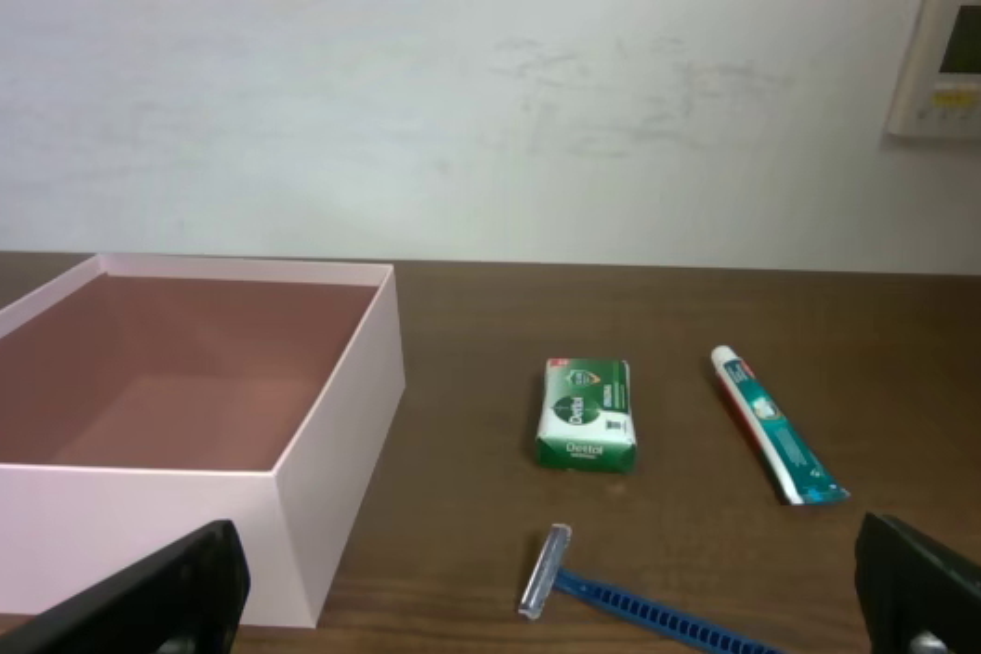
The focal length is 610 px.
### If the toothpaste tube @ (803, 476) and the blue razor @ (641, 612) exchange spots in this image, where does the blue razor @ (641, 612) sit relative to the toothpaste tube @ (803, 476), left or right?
Right.

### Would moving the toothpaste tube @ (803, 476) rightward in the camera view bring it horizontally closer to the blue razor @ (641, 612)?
No.

